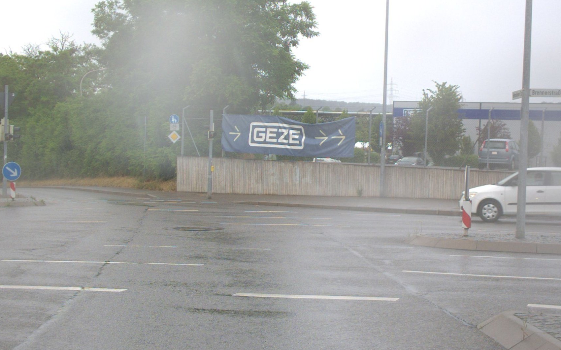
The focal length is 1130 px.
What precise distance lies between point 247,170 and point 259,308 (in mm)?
33860

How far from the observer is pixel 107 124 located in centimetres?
7143

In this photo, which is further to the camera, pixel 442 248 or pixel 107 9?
pixel 107 9

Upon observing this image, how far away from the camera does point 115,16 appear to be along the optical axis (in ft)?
193

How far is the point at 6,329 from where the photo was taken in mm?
9866

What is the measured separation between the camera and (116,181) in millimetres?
65883

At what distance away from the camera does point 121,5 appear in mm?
59046

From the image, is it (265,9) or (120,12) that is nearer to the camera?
(265,9)

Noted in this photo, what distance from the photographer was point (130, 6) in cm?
5935

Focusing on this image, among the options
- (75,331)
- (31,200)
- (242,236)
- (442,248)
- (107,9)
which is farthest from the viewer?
(107,9)

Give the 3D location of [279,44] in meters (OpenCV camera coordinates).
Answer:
(-0.04, -5.60, 48.89)

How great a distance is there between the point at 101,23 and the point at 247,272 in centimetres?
4579

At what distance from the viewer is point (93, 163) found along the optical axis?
74.2 meters

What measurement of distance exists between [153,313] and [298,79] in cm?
4029

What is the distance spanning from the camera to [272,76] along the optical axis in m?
49.9

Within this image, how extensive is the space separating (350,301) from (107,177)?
2301 inches

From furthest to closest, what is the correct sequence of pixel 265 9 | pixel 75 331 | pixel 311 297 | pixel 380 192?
pixel 265 9
pixel 380 192
pixel 311 297
pixel 75 331

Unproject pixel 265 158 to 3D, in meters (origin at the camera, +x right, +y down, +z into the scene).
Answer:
(-0.58, -0.66, 44.53)

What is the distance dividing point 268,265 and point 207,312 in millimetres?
5031

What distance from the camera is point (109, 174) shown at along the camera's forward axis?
232ft

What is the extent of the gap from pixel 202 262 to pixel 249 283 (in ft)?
9.64

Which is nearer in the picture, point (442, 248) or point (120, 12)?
point (442, 248)

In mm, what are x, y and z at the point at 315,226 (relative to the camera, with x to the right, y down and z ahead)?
(793, 1157, 25650)
